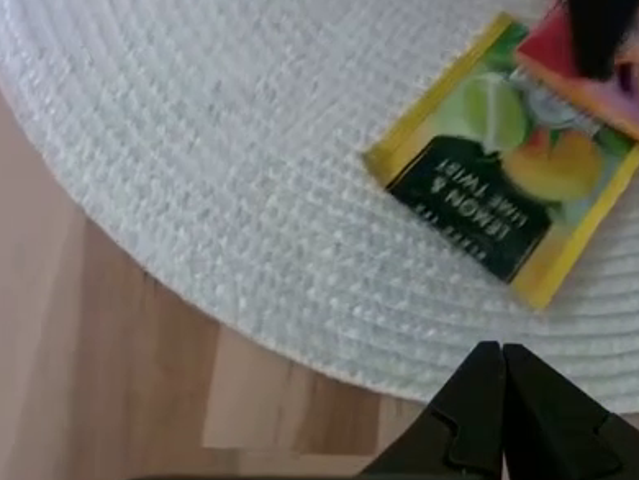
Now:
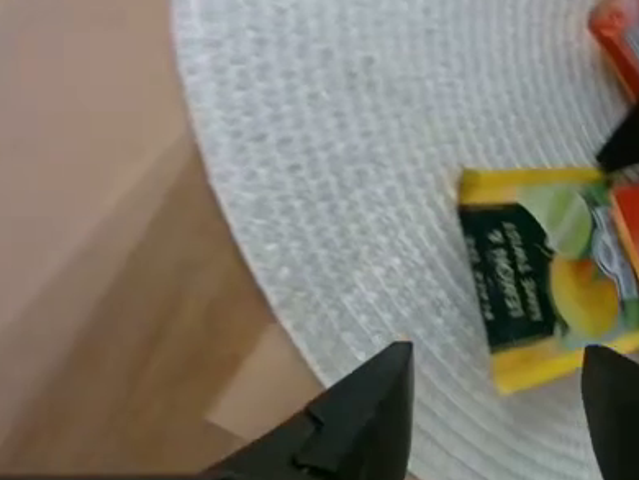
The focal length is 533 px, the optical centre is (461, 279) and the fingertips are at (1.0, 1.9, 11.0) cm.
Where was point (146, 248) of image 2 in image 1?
[87, 340]
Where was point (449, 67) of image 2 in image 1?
[293, 42]
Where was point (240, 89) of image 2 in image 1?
[126, 181]
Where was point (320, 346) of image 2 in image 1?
[309, 345]
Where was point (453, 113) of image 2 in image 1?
[319, 78]
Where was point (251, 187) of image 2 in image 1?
[178, 251]
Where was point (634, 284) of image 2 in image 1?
[592, 118]
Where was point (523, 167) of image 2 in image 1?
[417, 92]
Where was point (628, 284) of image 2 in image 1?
[585, 115]
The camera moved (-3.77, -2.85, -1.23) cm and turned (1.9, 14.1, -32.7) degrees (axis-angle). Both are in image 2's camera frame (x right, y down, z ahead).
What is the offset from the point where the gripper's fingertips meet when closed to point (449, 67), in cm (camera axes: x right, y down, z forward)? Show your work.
Match in image 1: (293, 42)
Lens distortion: small
With the camera's turn undone = (293, 42) rotated by (-1.9, -14.1, 32.7) degrees = (314, -49)
Shift in x = 314 - 449 = -135 px
Pixels from centre = 314 - 461 = -147 px
Depth = (focal length × move right - pixels from centre × move ahead) / shift = (533 × (-3.77) - (-147) × (-1.23)) / (-135) = (-2009.41 - 180.81) / (-135) = -2190.22 / (-135) = 16.2 cm
Right of the camera = (x - centre x) × depth / focal length = (449 - 461) × 16.2 / 533 = -0.4 cm
Down from the camera = (y - centre y) × depth / focal length = (67 - 279) × 16.2 / 533 = -6.4 cm
From the fingertips = (right, down, depth) - fingertips = (-0.4, -6.4, 16.2) - (1.0, 1.9, 11.0) = (-1.4, -8.3, 5.2) cm
Is that point where the fingertips would close? no
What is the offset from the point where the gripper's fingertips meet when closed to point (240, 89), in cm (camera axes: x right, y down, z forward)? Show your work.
Match in image 1: (126, 181)
Lens distortion: small
With the camera's turn undone = (126, 181) rotated by (-1.9, -14.1, 32.7) degrees = (51, -54)
Shift in x = 51 - 240 = -189 px
Pixels from centre = 51 - 461 = -410 px
Depth = (focal length × move right - pixels from centre × move ahead) / shift = (533 × (-3.77) - (-410) × (-1.23)) / (-189) = (-2009.41 - 504.3) / (-189) = -2513.71 / (-189) = 13.3 cm
Right of the camera = (x - centre x) × depth / focal length = (240 - 461) × 13.3 / 533 = -5.5 cm
Down from the camera = (y - centre y) × depth / focal length = (89 - 279) × 13.3 / 533 = -4.7 cm
From the fingertips = (right, down, depth) - fingertips = (-5.5, -4.7, 13.3) - (1.0, 1.9, 11.0) = (-6.5, -6.6, 2.3) cm
Is that point where the fingertips would close? no
